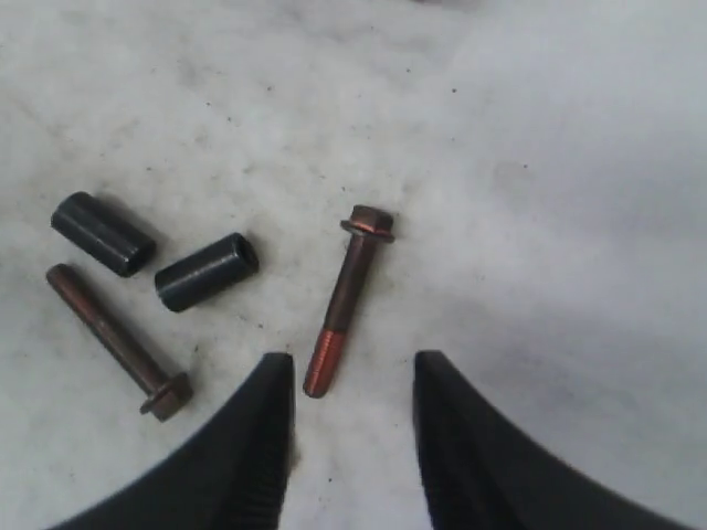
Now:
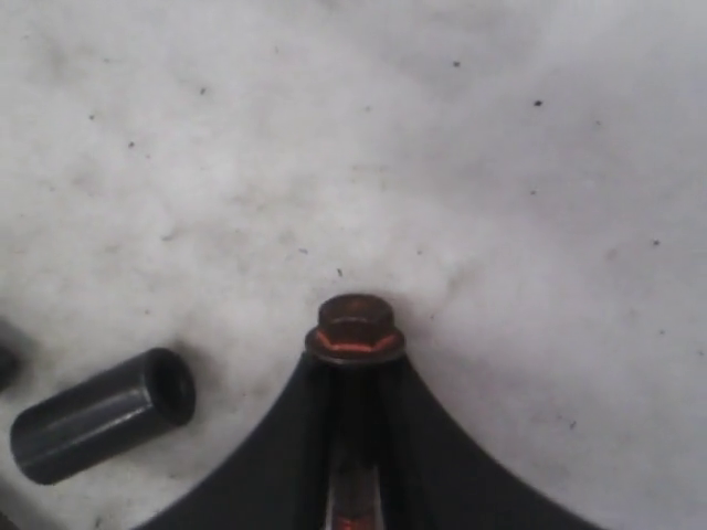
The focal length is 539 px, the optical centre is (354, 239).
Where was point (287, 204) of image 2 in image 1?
[314, 150]
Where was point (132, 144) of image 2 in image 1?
[229, 118]
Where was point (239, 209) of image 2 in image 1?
[287, 153]
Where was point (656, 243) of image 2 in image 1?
[525, 167]
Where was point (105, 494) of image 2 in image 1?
[201, 333]
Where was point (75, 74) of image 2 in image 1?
[200, 81]
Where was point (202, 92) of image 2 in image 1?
[269, 89]
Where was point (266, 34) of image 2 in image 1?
[304, 57]
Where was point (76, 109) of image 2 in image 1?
[200, 100]
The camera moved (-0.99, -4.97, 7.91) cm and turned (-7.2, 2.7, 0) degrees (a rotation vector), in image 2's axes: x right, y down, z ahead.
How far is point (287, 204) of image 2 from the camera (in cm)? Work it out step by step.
Same point in image 1: (314, 150)
Lens distortion: small
With the camera's turn undone = (314, 150) rotated by (7.2, -2.7, 0) degrees = (287, 78)
Disparity in y = 78 - 204 = -126 px
Pixels from centre = 78 - 239 = -161 px
Depth = (focal length · move down - pixels from centre · move ahead) / disparity = (539 · (-4.97) - (-161) · 7.91) / (-126) = (-2678.83 - (-1273.51)) / (-126) = -1405.32 / (-126) = 11.2 cm
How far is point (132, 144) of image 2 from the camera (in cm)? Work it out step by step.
Same point in image 1: (229, 118)
Lens distortion: small
With the camera's turn undone = (229, 118) rotated by (7.2, -2.7, 0) degrees = (197, 42)
Disparity in y = 42 - 144 = -102 px
Pixels from centre = 42 - 239 = -197 px
Depth = (focal length · move down - pixels from centre · move ahead) / disparity = (539 · (-4.97) - (-197) · 7.91) / (-102) = (-2678.83 - (-1558.27)) / (-102) = -1120.56 / (-102) = 11.0 cm
